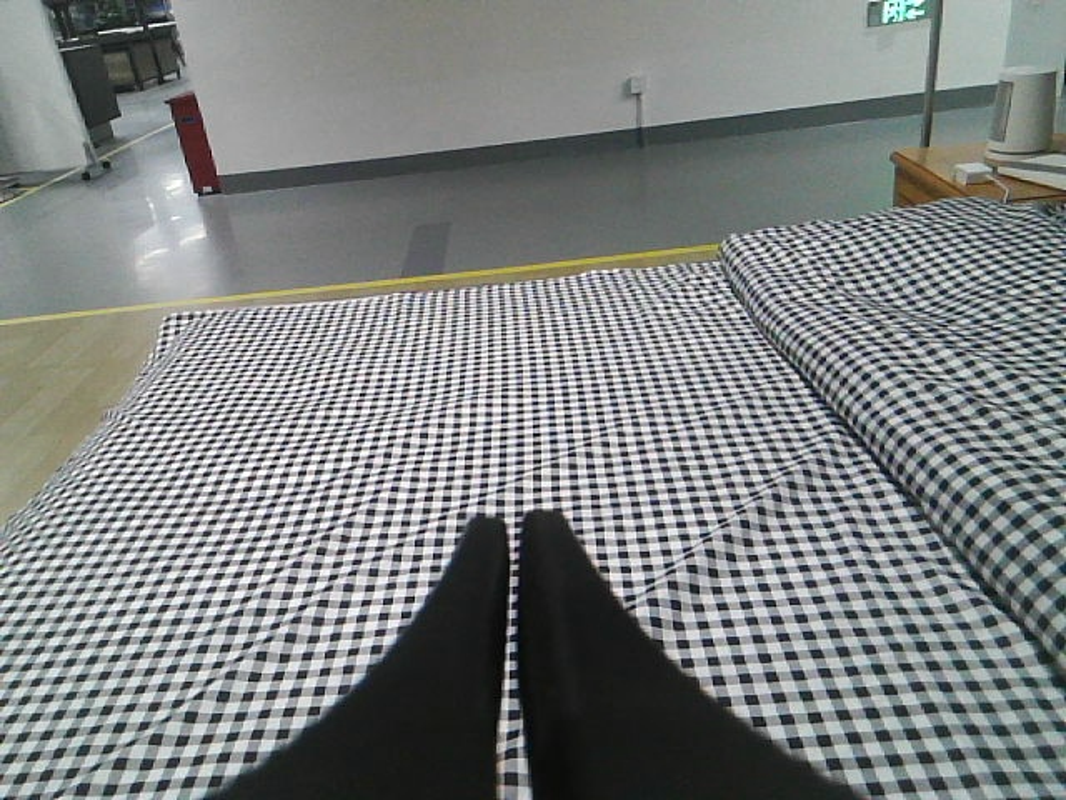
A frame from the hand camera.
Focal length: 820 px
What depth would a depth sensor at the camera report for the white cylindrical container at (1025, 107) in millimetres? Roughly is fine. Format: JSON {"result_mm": 1761}
